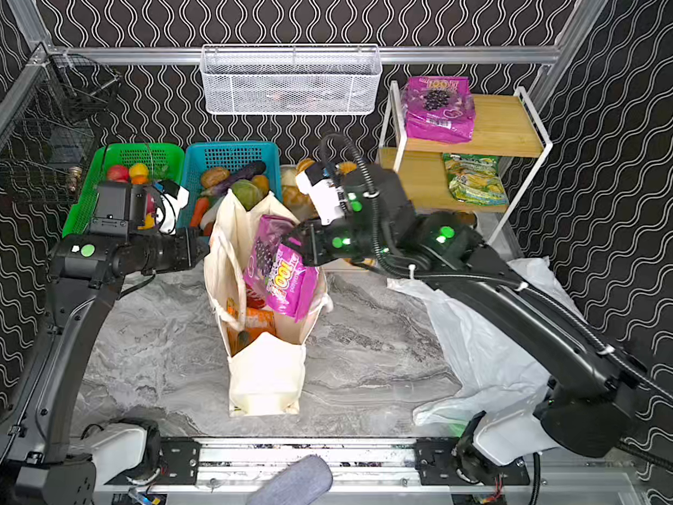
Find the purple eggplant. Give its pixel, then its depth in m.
(257, 168), 1.160 m
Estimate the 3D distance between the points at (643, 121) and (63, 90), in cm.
121.3
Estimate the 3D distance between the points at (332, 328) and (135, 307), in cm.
47.1
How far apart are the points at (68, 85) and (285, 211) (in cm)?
67.0
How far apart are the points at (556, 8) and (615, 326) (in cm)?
67.6
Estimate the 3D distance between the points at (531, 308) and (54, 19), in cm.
104.7
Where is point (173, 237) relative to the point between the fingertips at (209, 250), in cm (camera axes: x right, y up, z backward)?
-4.1, 2.7, 9.0
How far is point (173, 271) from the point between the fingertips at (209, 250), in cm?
10.3
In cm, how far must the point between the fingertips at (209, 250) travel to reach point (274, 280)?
13.4
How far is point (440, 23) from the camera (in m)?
0.923
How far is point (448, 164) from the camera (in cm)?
100.5
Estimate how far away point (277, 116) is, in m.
1.124
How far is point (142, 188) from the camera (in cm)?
56.1
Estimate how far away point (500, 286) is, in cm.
44.3
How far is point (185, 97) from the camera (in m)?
1.075
